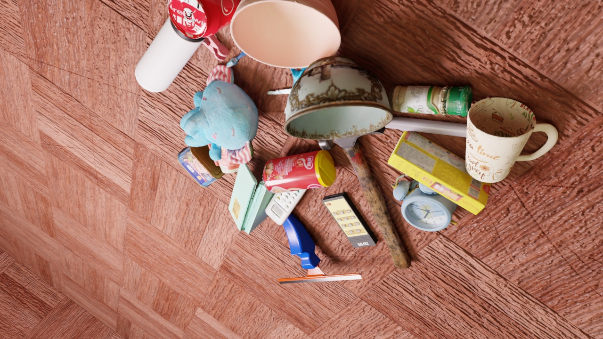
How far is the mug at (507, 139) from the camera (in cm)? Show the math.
Edge pixels: (465, 140), (557, 140)
Actual span across the line of sight ~ 12.5 cm
Span in pixels = 557 - 465 = 92 px
Focal length ~ 430 px
Depth = focal length * actual span / span in pixels = 430 * 12.5 / 92 = 58.4 cm
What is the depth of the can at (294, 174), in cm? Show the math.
Edge pixels: (262, 177), (335, 168)
Actual span across the line of sight ~ 13.6 cm
Span in pixels = sqrt((335 - 262)**2 + (177 - 168)**2) = 74 px
Depth = focal length * actual span / span in pixels = 430 * 13.6 / 74 = 79.0 cm
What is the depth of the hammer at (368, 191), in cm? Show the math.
Edge pixels: (328, 140), (409, 266)
Actual span across the line of sight ~ 27.4 cm
Span in pixels = sqrt((409 - 328)**2 + (266 - 140)**2) = 150 px
Depth = focal length * actual span / span in pixels = 430 * 27.4 / 150 = 78.5 cm
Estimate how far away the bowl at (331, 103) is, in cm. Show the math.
Edge pixels: (284, 109), (391, 109)
Actual span across the line of sight ~ 15.7 cm
Span in pixels = 391 - 284 = 107 px
Depth = focal length * actual span / span in pixels = 430 * 15.7 / 107 = 63.1 cm
